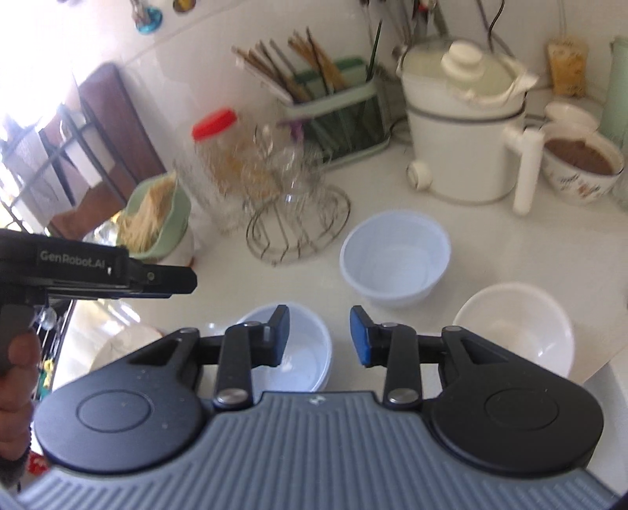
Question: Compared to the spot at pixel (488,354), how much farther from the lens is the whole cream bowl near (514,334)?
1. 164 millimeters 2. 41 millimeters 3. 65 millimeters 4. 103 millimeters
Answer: 1

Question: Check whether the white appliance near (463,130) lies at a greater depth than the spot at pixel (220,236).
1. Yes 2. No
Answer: 2

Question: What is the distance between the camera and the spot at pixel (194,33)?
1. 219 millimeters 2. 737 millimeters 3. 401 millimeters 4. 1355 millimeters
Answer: 3

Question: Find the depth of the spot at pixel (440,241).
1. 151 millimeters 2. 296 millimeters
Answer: 2

